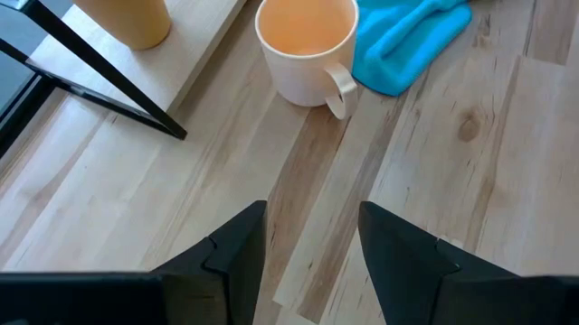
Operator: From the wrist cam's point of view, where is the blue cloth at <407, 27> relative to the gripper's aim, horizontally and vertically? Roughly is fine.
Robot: Right: 0.11 metres; up: 0.09 metres
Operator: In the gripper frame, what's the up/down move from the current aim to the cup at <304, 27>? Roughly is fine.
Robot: Up: 0.09 metres
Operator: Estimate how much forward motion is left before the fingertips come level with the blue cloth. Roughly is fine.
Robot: Around 0.25 metres
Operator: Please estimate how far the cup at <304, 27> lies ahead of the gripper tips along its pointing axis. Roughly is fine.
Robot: Around 0.23 metres
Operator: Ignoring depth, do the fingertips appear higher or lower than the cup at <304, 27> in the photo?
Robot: Lower
